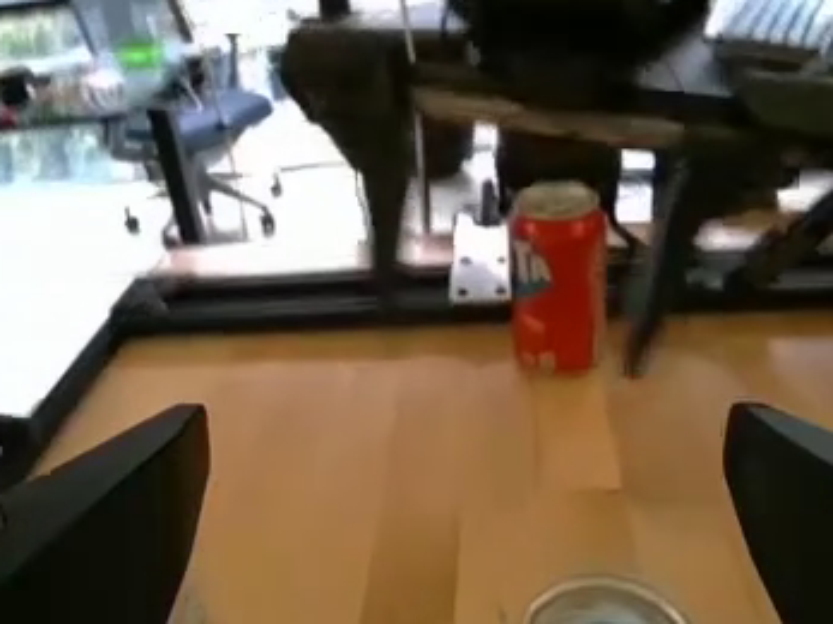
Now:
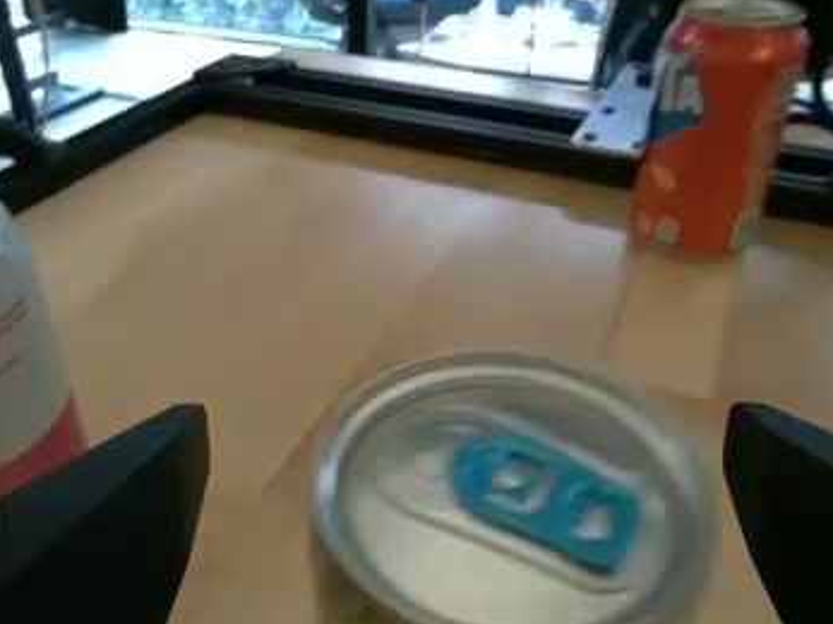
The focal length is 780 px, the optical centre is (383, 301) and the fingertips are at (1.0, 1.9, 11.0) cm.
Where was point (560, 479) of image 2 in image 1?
out of view
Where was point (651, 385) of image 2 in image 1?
[579, 489]
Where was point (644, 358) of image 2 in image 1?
[567, 468]
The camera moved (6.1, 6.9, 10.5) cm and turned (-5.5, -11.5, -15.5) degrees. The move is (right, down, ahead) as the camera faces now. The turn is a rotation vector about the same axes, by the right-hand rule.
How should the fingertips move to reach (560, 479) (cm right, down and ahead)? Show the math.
Same point in image 1: out of view, so can't triangulate
Depth by eye ≈ 13.5 cm
Right of the camera = (x - centre x) × depth / focal length = (560 - 383) × 13.5 / 780 = 3.1 cm
Down from the camera = (y - centre y) × depth / focal length = (479 - 301) × 13.5 / 780 = 3.1 cm
From the fingertips = (right, down, depth) - fingertips = (3.1, 3.1, 13.5) - (1.0, 1.9, 11.0) = (2.1, 1.2, 2.5) cm
Between the fingers? no
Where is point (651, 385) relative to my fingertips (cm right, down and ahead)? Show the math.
Same point in image 1: (579, 489)
Lens distortion: small
With the camera's turn undone = (579, 489) rotated by (5.5, 11.5, 15.5) degrees = (696, 491)
Shift in y = 491 - 385 = 106 px
Pixels from centre = 491 - 301 = 190 px
Depth = (focal length × move down - pixels from centre × move ahead) / shift = (780 × 6.9 - 190 × 10.5) / 106 = (5382 - 1995) / 106 = 3387 / 106 = 32.0 cm
Right of the camera = (x - centre x) × depth / focal length = (651 - 383) × 32.0 / 780 = 11.0 cm
Down from the camera = (y - centre y) × depth / focal length = (385 - 301) × 32.0 / 780 = 3.4 cm
From the fingertips = (right, down, depth) - fingertips = (11.0, 3.4, 32.0) - (1.0, 1.9, 11.0) = (10.0, 1.5, 21.0) cm
Between the fingers? no
